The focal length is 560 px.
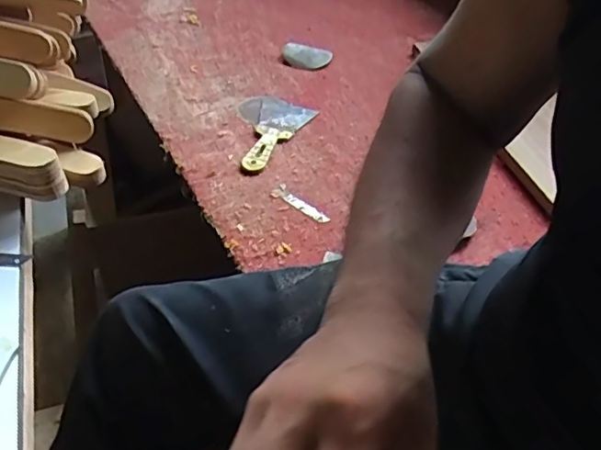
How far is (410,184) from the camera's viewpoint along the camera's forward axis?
1.185 feet

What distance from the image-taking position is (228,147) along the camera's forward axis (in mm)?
883

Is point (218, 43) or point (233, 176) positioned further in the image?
point (218, 43)

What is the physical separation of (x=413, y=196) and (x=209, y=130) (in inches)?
24.11

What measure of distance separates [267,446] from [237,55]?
0.983m

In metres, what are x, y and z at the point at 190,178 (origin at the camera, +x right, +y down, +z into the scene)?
(-0.160, -0.068, 0.822)

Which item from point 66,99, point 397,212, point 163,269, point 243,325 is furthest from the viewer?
point 163,269

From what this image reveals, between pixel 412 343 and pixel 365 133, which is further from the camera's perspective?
pixel 365 133

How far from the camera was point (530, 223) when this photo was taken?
782 mm

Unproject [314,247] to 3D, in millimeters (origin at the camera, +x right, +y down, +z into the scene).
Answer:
(18, 29, 727)

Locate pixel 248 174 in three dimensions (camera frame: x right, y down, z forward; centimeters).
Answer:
(-7.6, -7.5, 83.1)

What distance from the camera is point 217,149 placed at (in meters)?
0.877

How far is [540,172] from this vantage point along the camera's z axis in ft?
2.714

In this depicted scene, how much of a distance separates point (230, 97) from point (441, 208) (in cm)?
69.6

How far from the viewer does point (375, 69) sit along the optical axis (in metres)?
1.113

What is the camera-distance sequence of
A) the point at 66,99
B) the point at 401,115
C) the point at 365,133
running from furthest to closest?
the point at 365,133, the point at 66,99, the point at 401,115

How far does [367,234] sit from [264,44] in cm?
91.1

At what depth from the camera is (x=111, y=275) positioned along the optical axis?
106.2 centimetres

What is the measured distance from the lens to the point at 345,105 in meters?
0.994

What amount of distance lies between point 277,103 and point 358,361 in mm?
795

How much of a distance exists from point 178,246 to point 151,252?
2.10 inches

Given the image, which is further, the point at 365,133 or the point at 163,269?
the point at 163,269

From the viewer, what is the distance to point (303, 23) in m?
1.257
